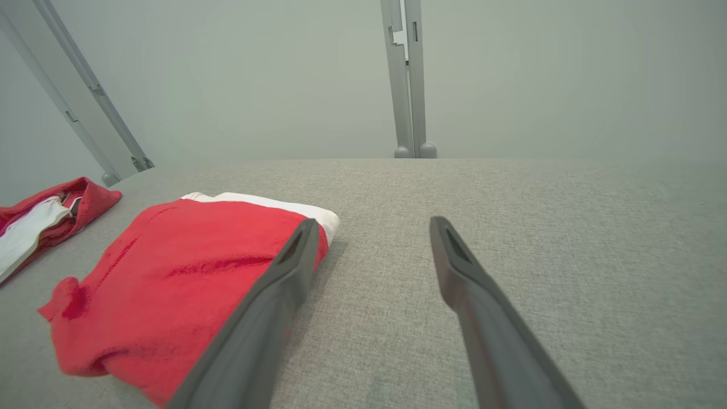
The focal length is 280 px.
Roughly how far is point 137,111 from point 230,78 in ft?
1.425

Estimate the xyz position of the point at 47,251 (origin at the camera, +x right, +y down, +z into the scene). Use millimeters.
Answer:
(-418, 65, 351)

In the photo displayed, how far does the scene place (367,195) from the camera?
0.319 metres

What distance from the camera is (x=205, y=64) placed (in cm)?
73.6

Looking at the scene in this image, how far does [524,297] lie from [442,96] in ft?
1.740

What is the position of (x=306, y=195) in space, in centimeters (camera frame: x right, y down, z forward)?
(-6.8, -1.0, 34.0)

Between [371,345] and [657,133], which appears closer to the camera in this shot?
[371,345]

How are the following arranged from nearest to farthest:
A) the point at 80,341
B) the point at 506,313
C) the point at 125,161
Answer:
1. the point at 506,313
2. the point at 80,341
3. the point at 125,161

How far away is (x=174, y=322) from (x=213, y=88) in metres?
0.798

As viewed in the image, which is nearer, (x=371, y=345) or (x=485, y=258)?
(x=371, y=345)

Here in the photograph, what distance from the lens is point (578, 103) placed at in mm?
544

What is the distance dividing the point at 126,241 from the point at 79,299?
5.1 cm

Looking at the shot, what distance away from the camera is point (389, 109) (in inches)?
26.19

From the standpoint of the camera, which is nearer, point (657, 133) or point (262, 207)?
point (262, 207)

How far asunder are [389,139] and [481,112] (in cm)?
22.1

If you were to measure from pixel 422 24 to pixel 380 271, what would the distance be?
532 millimetres

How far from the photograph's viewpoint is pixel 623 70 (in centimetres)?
49.1

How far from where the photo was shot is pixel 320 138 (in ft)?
2.517

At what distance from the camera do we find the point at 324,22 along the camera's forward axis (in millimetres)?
592

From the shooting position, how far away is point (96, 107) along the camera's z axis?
2.984 ft

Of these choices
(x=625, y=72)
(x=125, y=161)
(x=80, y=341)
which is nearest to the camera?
(x=80, y=341)

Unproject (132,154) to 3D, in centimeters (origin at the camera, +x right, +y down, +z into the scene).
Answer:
(-86.5, -18.4, 102.7)

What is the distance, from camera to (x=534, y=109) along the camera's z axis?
57.7 cm
